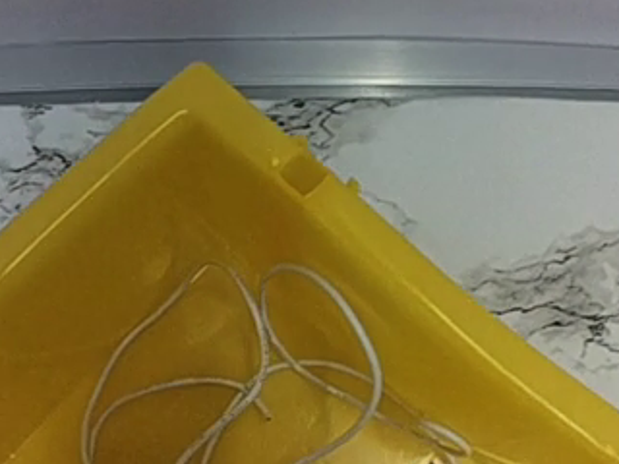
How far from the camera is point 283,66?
8.85 inches

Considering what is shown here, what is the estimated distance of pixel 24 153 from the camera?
210mm

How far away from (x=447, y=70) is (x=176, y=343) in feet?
0.435

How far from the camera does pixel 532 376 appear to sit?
0.111m

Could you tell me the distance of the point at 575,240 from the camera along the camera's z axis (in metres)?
0.204

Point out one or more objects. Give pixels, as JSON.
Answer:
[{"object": "cables", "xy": [256, 393]}]

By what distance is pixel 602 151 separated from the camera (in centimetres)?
21.6

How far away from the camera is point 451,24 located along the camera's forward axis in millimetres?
229

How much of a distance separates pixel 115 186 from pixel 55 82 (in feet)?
0.394

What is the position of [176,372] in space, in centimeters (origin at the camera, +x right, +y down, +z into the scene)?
(-3.9, 4.0, 18.4)

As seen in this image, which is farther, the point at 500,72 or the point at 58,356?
the point at 500,72

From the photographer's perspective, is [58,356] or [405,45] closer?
[58,356]

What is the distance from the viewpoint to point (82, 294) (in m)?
0.144

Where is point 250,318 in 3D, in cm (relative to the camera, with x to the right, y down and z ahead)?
(-1.7, 2.5, 18.9)

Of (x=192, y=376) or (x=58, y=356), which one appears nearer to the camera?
(x=58, y=356)

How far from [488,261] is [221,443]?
0.099 metres

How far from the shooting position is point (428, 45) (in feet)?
0.759

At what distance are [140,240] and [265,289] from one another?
0.049 meters
